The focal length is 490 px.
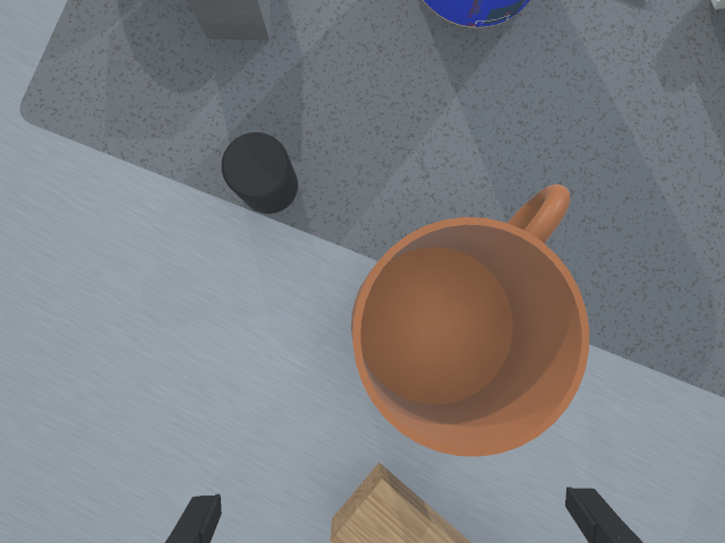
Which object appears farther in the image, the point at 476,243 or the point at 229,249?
the point at 229,249

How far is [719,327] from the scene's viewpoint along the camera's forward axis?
272 mm

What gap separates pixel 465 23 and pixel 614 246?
0.149 meters

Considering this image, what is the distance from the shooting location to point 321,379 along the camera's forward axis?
0.865ft

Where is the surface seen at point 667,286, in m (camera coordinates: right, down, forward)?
(0.170, 0.009, 0.272)

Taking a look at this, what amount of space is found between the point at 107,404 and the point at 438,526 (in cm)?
18.3

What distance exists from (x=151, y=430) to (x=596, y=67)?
1.044ft

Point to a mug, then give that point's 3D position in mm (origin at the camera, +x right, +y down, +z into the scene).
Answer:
(474, 330), at (60, 32, 263)

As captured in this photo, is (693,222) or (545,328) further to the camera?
(693,222)

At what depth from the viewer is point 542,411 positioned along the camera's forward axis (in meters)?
0.192

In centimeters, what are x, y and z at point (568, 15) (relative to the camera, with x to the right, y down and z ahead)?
(11.8, -14.7, 28.0)

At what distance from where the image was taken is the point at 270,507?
0.259m

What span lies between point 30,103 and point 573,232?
0.309 m

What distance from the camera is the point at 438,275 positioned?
0.265 m

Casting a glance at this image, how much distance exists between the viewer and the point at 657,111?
0.278 metres

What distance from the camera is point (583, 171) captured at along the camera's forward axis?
0.901 feet

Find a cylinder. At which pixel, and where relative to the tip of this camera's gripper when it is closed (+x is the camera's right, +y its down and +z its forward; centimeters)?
[259,172], offset (-5.6, -10.8, 9.6)

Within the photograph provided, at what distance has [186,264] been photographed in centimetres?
26.5
